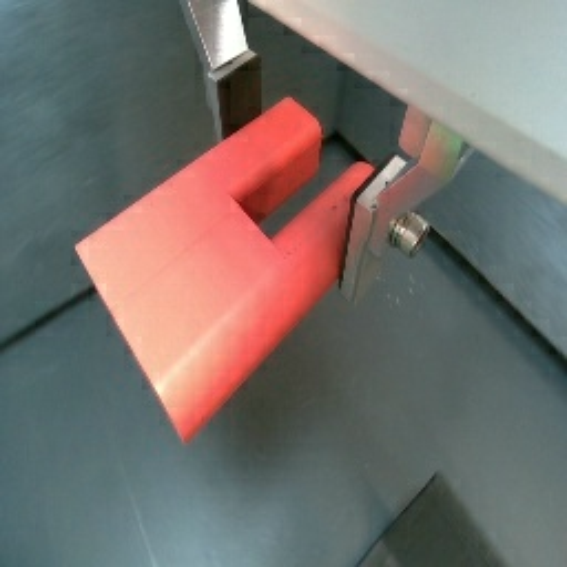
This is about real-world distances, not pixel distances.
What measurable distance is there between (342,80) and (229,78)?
21.0 centimetres

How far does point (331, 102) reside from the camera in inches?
12.44

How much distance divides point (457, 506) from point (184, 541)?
5.41 inches

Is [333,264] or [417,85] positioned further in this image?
[333,264]

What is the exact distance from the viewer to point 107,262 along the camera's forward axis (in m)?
0.12

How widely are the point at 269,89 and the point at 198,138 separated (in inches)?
2.72

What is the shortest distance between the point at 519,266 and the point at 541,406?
0.227ft

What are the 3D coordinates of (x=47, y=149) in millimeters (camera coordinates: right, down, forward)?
(-153, -67, 228)

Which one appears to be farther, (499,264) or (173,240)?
(499,264)

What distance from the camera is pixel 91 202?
243 millimetres

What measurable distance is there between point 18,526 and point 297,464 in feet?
0.51

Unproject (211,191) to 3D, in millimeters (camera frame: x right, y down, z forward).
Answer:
(-25, -26, 132)

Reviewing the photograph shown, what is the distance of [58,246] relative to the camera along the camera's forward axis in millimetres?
237

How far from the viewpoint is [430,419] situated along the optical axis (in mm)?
212

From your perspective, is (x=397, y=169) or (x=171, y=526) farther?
(x=171, y=526)

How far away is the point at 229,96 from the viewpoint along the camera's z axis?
144 mm

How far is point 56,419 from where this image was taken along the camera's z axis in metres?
0.21

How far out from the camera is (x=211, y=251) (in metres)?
0.12

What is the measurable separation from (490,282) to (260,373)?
0.554ft

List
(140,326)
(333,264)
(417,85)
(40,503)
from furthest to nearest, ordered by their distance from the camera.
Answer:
1. (40,503)
2. (333,264)
3. (140,326)
4. (417,85)

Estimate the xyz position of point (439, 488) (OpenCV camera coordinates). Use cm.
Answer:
(7.6, 7.2, 16.0)

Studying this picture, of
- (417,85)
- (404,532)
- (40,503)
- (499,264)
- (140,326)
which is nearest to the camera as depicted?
(417,85)

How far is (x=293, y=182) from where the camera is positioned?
15.7 centimetres
